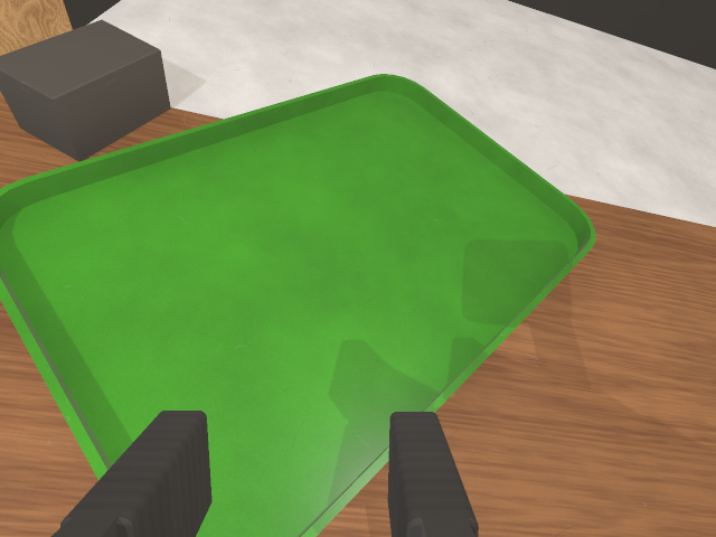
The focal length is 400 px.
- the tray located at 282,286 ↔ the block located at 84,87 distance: 138 millimetres.
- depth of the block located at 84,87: 197 millimetres.
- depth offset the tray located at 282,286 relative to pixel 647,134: -187 millimetres.
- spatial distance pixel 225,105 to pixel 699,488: 338 millimetres.
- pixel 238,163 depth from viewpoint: 238 millimetres.
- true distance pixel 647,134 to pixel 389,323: 356 millimetres.
